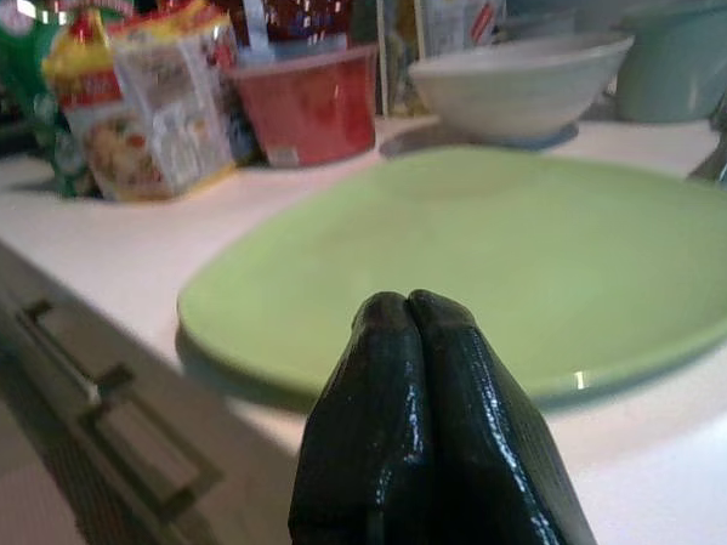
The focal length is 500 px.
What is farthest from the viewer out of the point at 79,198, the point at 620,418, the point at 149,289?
the point at 79,198

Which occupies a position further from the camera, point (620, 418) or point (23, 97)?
point (23, 97)

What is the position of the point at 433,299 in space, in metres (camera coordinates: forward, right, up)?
(0.091, 0.013, -0.005)

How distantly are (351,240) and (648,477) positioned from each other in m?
0.17

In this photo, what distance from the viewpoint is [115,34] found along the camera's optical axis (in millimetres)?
359

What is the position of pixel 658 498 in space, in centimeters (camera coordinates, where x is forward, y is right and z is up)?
(11.0, 6.7, -5.2)

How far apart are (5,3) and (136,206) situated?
7.26 inches

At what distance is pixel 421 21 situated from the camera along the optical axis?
48.4 cm

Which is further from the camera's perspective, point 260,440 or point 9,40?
point 9,40

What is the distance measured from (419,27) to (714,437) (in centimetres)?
46.9

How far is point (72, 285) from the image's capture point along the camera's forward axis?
274mm

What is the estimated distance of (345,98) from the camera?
395mm

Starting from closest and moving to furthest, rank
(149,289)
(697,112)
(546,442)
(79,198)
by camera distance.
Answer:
(546,442), (149,289), (697,112), (79,198)

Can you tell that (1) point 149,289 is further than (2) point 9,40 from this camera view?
No

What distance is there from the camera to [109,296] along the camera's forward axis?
0.826 ft

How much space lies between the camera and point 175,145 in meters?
0.38

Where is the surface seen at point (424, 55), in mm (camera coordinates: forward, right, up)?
(498, 62, 225)

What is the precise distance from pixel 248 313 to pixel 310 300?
0.095ft

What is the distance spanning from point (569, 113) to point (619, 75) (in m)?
0.08

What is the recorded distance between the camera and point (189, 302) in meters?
0.19

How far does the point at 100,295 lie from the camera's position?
255 mm

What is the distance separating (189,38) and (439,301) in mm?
385

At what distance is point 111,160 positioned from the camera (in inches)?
15.05
